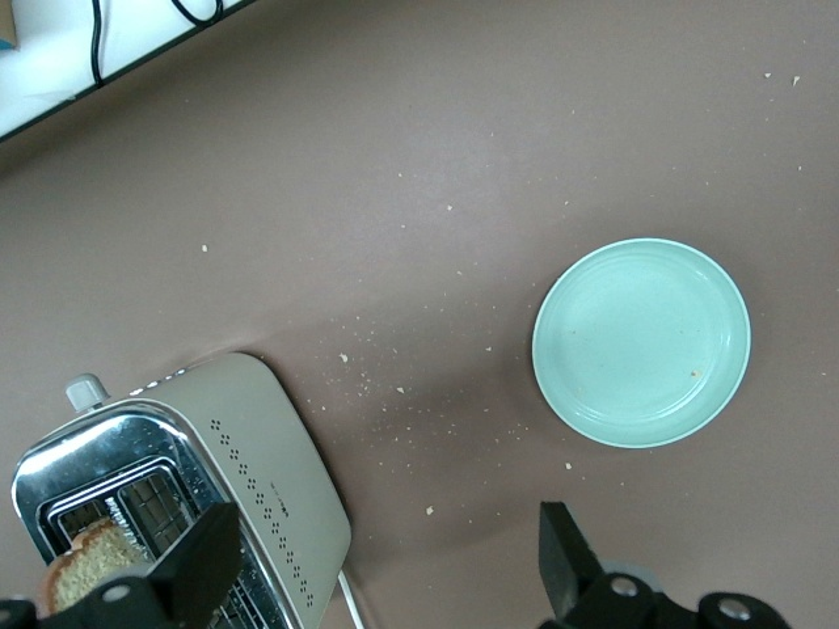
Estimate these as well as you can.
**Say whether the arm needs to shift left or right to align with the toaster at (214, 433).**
left

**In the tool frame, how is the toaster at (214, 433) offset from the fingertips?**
5.6 inches to the left, then 1.5 inches down, then 8.0 inches forward

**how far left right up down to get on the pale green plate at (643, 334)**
8.6 inches to the right, then 0.8 inches up

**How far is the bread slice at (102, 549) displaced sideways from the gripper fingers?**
8.5 inches to the left

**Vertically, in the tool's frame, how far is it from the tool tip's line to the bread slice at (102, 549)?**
4.6 inches down

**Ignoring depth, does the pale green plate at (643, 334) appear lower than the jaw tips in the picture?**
no

